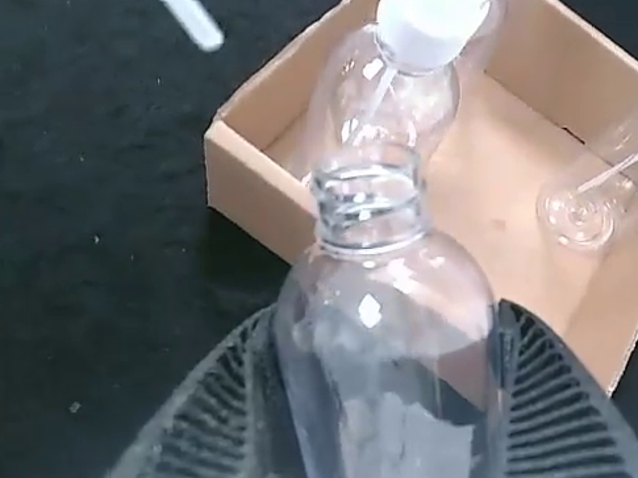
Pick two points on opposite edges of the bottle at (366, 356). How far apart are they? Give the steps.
Physical size ≈ 4.3 cm
Edges: (278, 356), (495, 356)
Size in the image = 495 − 278 = 217 px
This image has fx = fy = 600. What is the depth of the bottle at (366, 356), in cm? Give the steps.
Distance = focal length × physical size ÷ size in the image = 600 × 4.3 ÷ 217 = 11.9 cm
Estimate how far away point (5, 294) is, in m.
0.201
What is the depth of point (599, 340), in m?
0.225
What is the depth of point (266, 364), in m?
0.116
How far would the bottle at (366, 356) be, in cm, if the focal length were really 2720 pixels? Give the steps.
Distance = focal length × physical size ÷ size in the image = 2720 × 4.3 ÷ 217 = 53.9 cm
